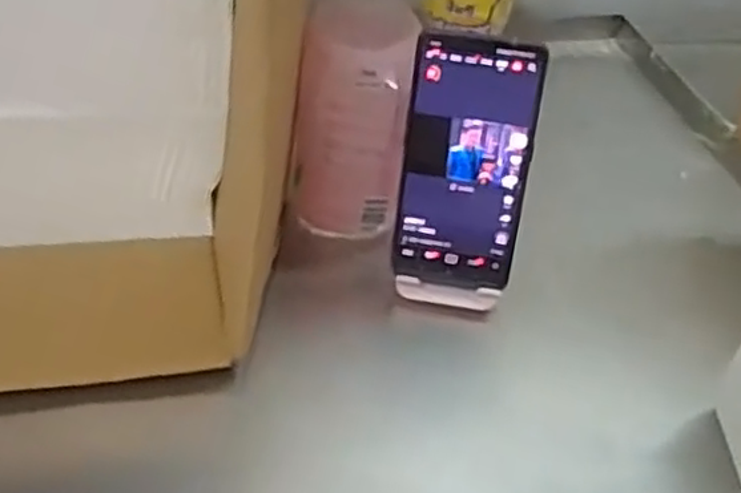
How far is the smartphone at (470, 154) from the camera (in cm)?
50.0
